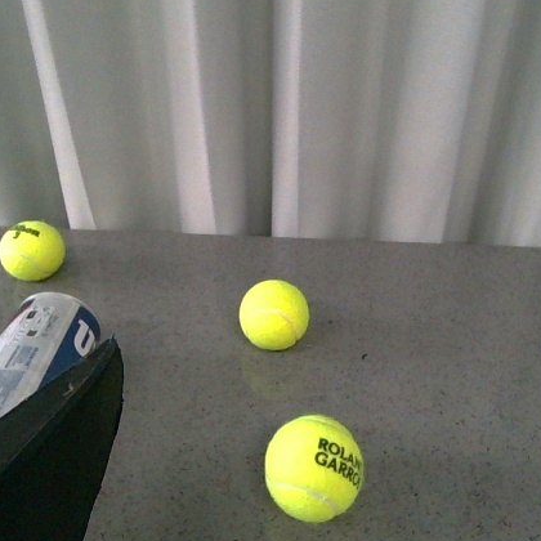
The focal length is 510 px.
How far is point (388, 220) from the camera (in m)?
0.718
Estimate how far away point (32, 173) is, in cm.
71.8
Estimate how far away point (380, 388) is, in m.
0.471
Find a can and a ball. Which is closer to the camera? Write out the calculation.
Can: pixel (52, 332), depth ~ 41.9 cm
Ball: pixel (313, 454), depth ~ 32.9 cm
Comparison: 32.9 < 41.9
Closer: ball
